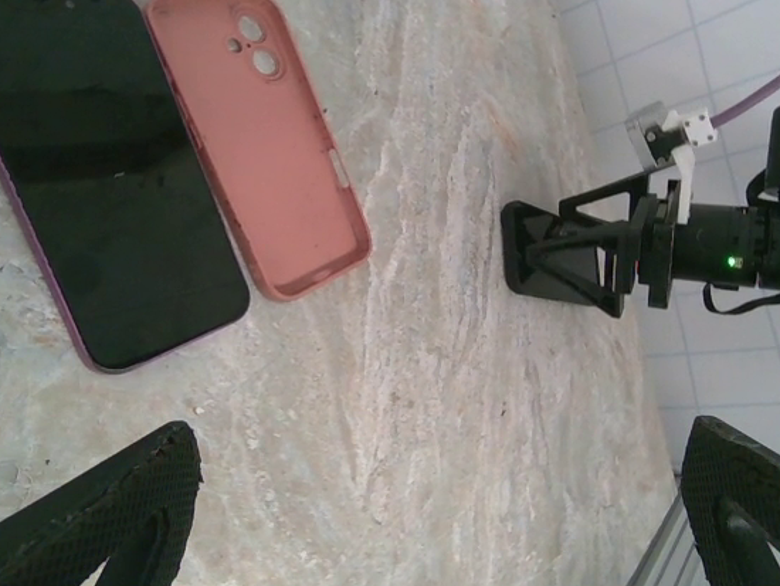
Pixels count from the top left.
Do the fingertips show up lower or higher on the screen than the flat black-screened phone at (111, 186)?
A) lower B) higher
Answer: A) lower
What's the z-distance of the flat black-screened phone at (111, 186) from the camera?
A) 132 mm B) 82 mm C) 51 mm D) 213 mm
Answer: D) 213 mm
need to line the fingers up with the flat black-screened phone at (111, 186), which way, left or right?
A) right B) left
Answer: B) left
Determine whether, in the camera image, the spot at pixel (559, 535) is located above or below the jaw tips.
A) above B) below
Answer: B) below
